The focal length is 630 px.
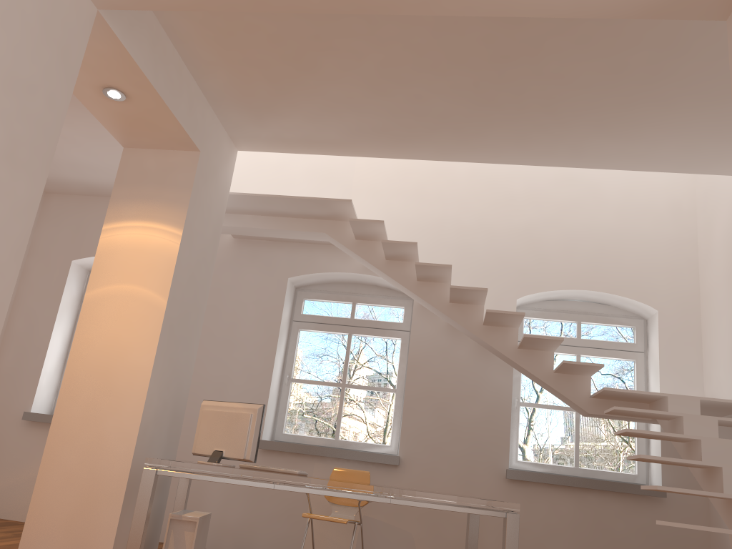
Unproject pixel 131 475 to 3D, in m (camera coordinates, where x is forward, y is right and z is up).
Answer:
(4.15, -1.54, -1.32)

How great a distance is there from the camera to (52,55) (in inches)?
120

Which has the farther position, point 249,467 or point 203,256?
point 203,256

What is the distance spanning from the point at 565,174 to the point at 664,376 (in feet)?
7.18

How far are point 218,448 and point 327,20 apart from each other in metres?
2.81

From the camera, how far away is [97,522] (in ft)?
13.3

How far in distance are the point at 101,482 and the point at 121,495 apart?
166 mm

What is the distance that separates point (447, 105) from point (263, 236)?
2.40 metres

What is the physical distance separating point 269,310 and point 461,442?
2.27 metres

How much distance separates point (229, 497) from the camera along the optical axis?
5872 millimetres

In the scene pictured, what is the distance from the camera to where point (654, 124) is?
176 inches

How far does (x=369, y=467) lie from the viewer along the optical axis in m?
5.82

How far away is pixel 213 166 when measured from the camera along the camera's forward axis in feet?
16.7

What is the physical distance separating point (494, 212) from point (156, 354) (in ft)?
12.0

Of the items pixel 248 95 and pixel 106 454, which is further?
pixel 248 95

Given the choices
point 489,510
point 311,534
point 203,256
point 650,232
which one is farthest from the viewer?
point 650,232

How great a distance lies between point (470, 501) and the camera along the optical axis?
377 centimetres

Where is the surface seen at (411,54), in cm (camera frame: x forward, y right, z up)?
(407, 29, 141)

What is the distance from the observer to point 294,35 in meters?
4.02

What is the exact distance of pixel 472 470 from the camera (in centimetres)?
570

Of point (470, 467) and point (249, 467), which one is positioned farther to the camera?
point (470, 467)

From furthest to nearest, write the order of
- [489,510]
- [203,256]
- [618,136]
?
[203,256] > [618,136] > [489,510]

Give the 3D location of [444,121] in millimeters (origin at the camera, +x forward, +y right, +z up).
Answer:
(4765, 594, 1152)
